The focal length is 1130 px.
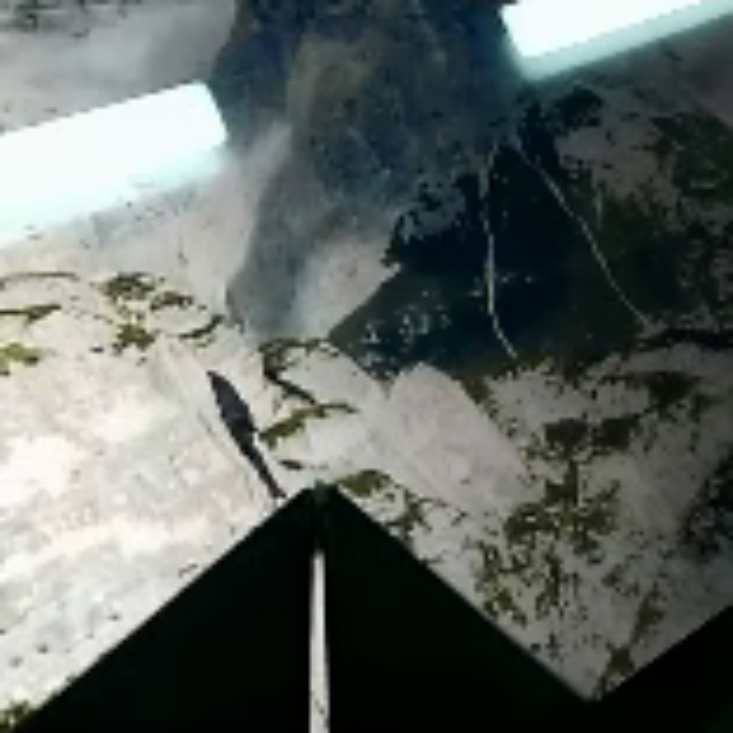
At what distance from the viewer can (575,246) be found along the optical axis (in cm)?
54.1

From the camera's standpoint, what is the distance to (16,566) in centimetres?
37.4

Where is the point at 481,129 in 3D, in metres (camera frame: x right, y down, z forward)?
(0.053, -0.111, 0.531)

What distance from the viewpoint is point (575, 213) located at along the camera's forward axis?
0.546 m

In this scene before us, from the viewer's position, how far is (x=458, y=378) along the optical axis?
488 millimetres

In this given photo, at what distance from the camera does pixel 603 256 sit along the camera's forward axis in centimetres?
54.8

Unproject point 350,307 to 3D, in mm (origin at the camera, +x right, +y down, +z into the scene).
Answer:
(-7, -25, 471)

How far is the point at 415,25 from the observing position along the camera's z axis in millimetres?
525

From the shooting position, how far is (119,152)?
0.437 m

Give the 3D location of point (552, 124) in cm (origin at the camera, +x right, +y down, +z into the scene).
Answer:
(8.9, -11.7, 55.3)

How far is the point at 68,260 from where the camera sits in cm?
41.5

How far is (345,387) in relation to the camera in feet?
1.505

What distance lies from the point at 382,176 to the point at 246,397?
125mm

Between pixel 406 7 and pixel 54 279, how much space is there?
221 millimetres

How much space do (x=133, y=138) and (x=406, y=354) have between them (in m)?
0.143

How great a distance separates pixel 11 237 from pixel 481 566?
0.225 meters

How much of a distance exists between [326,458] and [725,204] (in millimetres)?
278

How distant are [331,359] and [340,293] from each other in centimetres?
3.0
